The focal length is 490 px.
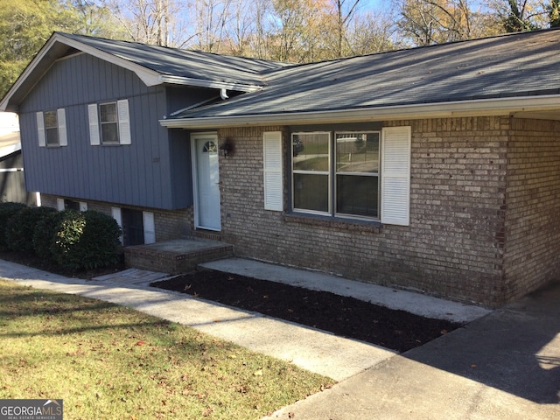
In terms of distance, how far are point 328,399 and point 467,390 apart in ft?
4.00

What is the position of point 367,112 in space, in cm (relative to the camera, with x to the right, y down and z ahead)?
(119, -132, 668)

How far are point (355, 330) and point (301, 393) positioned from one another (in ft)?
5.71

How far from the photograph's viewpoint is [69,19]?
1310 inches

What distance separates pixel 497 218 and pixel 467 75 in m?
2.18

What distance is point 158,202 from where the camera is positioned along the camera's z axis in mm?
10961

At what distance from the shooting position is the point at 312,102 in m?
7.89

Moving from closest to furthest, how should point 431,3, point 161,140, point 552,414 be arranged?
point 552,414 < point 161,140 < point 431,3

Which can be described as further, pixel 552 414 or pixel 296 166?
pixel 296 166

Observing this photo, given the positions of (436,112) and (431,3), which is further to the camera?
(431,3)

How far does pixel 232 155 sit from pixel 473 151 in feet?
15.9

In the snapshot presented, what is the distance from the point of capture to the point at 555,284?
7418mm

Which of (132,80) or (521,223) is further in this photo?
(132,80)

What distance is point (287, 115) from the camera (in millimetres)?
7691

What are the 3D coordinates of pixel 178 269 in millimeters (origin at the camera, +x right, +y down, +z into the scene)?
(-1834, 1088, 8953)

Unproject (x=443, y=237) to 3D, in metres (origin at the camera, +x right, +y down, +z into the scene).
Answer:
(2.26, 0.38, 6.82)

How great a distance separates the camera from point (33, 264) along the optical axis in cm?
1052

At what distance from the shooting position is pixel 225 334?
5.74m

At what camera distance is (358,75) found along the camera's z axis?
934 centimetres

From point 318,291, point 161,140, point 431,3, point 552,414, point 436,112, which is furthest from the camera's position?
point 431,3

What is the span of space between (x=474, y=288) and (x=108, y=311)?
4.94 meters

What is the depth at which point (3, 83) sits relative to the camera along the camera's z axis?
31578 mm

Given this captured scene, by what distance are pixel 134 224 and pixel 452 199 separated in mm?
8892
